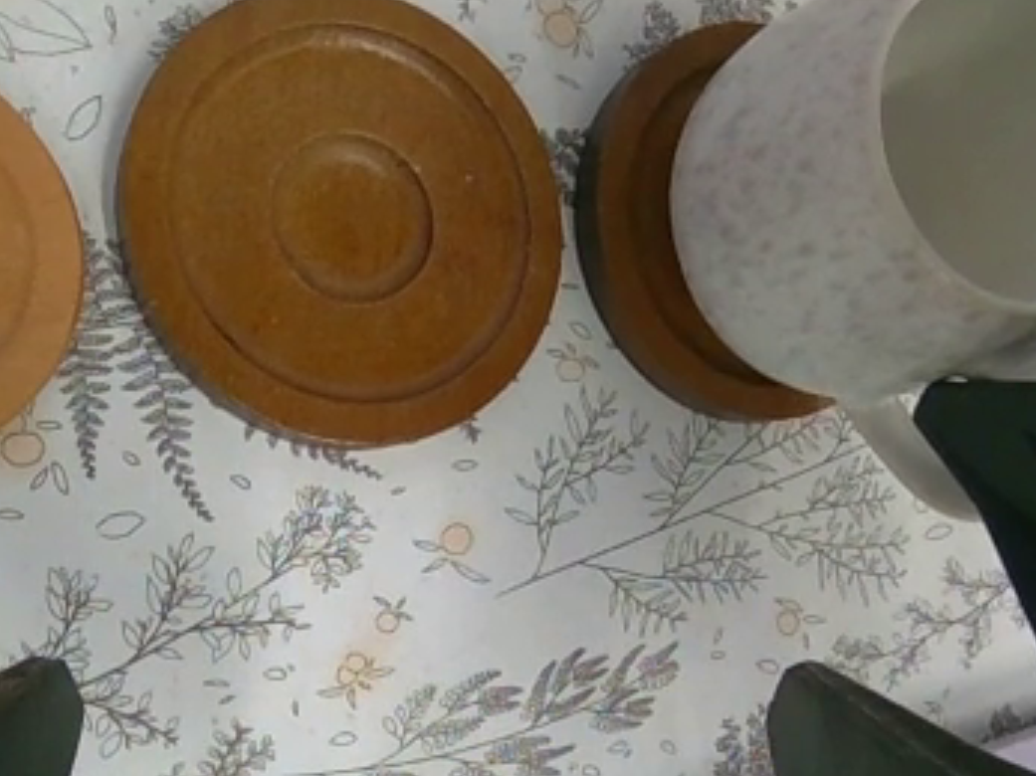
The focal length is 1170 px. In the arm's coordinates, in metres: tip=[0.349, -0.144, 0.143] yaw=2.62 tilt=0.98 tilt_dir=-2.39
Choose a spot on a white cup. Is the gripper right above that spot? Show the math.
White cup: at (950, 99)
Spot straight below the gripper: (198, 642)
Gap right in the picture ≈ 0.167 m
Gap up in the picture ≈ 0.132 m
Picture right, in the arm's axes = (cos(yaw), sin(yaw)) = (cos(2.62), sin(2.62)) = (-0.867, 0.498)
Picture up, in the arm's axes = (-sin(yaw), cos(yaw)) = (-0.498, -0.867)
Move = gap right × picture right + gap up × picture up = 0.167 × (-0.867, 0.498) + 0.132 × (-0.498, -0.867) = (-0.211, -0.031) m
New position = tip + move = (0.349, -0.144) + (-0.211, -0.031) = (0.138, -0.175) m
Length of the move = √((-0.211)² + (-0.031)²) = 0.213 m
Lined up (within 0.02 m)? 0.213 ≥ 0.02, so no
